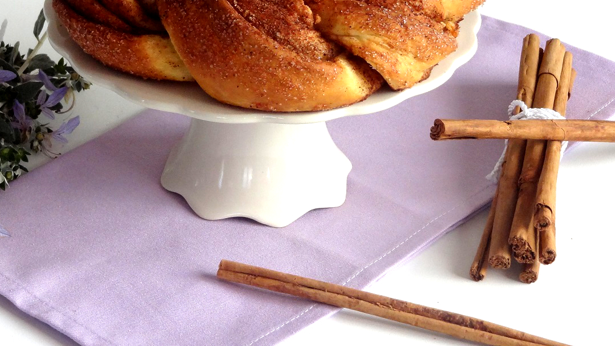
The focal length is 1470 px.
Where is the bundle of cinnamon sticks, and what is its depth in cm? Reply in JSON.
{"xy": [529, 171], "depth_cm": 82.6}
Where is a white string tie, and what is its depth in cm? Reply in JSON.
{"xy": [518, 117], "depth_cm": 87.8}
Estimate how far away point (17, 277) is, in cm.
76.9
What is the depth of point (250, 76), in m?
0.748
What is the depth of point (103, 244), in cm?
80.0
